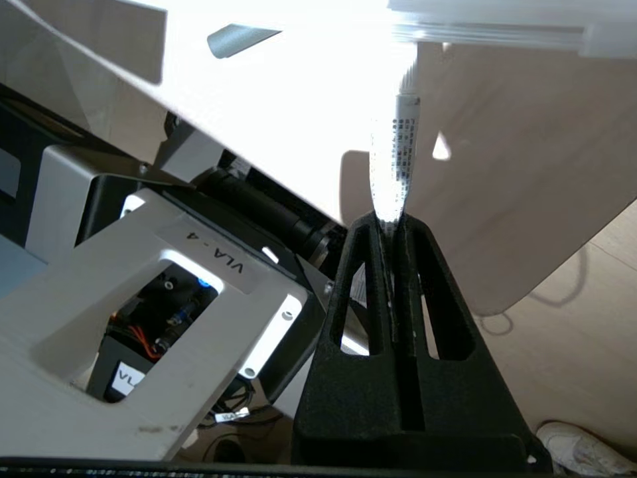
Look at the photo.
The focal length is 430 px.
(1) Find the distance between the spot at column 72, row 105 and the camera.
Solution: 120.4cm.
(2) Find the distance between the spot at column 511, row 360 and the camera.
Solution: 111.2cm.
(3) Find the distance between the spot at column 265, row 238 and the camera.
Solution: 45.8cm.
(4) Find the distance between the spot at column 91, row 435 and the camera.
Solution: 24.6cm.
